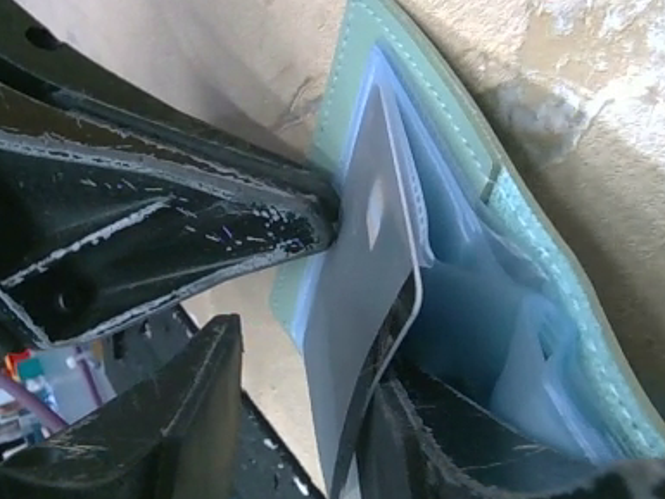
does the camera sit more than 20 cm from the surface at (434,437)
no
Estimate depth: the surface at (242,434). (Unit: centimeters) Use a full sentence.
Seen from the camera, the surface at (242,434) lies at a depth of 25.3 cm.
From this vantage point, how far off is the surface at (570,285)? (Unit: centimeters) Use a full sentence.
The z-distance from the camera to the surface at (570,285) is 10.1 cm.
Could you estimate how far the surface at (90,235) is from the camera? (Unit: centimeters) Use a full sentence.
The estimated depth of the surface at (90,235) from the camera is 15.4 cm.
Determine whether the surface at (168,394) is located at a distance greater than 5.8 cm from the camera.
yes
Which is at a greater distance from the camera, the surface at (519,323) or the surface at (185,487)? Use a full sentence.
For the surface at (519,323) versus the surface at (185,487), the deeper object is the surface at (519,323).
